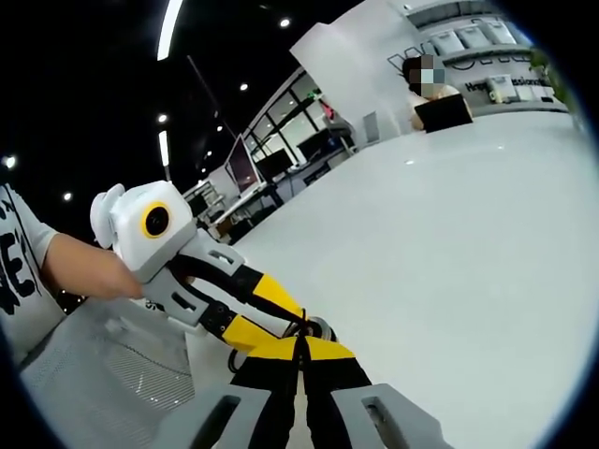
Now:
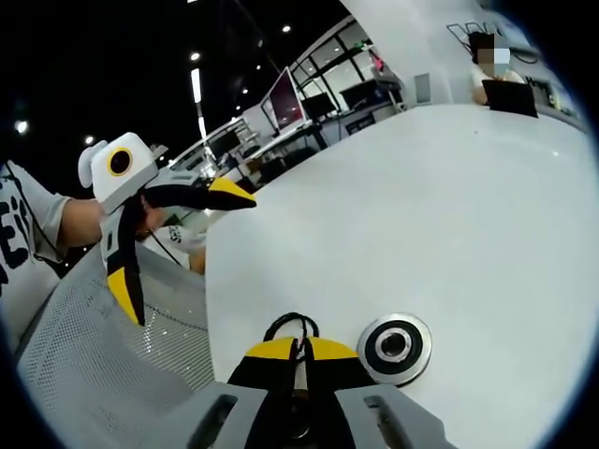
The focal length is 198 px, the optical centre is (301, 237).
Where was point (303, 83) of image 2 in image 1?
[263, 141]
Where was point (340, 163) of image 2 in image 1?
[290, 218]
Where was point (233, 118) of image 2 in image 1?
[200, 181]
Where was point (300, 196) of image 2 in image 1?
[257, 252]
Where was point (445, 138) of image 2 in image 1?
[378, 176]
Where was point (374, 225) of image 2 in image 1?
[307, 264]
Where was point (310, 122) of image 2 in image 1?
[264, 184]
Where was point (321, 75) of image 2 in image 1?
[278, 131]
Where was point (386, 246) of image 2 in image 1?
[313, 277]
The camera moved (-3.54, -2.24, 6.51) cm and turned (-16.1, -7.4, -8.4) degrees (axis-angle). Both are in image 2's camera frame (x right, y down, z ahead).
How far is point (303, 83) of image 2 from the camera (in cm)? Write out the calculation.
Match in image 1: (263, 141)
Lens distortion: too large to triangulate
Depth: about 309.2 cm
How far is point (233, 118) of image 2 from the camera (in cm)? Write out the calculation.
Match in image 1: (200, 181)
Lens distortion: too large to triangulate
Depth: about 366.4 cm
